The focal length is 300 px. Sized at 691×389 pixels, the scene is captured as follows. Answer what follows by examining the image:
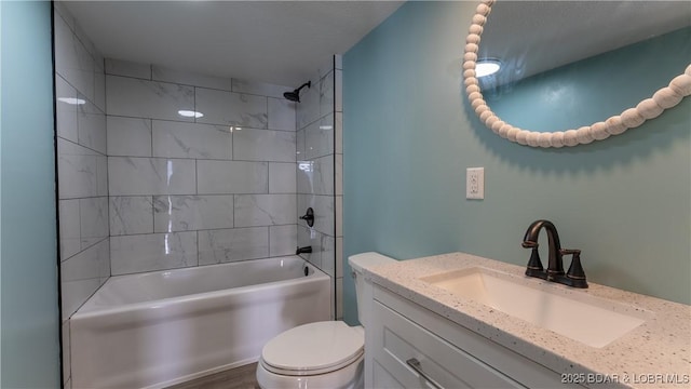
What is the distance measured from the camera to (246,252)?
9.13ft

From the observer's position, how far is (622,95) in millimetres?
780

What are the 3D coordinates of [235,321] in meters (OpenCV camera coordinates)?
(-0.73, 0.85, 1.98)

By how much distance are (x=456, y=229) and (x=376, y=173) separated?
67 centimetres

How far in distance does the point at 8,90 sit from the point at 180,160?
1455mm

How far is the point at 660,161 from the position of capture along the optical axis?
2.39ft

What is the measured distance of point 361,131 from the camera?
6.38 feet

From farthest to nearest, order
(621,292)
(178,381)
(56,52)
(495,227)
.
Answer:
(178,381) → (56,52) → (495,227) → (621,292)

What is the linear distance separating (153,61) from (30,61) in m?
1.17

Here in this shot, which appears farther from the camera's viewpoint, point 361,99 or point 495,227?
point 361,99

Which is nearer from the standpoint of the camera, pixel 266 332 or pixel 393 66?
pixel 393 66

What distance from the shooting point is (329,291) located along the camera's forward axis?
7.38 ft

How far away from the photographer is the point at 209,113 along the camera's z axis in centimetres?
261

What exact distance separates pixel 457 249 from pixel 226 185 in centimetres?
213

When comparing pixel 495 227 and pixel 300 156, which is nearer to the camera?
pixel 495 227

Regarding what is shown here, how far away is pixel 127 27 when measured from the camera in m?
1.79

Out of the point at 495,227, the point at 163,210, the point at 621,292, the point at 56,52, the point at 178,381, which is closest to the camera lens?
the point at 621,292

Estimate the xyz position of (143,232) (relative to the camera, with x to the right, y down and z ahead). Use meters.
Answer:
(-1.64, 0.31, 2.41)

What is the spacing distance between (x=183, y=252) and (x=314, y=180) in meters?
1.28

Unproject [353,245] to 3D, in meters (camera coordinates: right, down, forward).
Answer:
(0.06, 0.36, 2.08)

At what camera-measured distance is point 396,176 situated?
1617 mm

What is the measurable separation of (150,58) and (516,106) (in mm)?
2521

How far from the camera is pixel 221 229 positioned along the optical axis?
269 cm
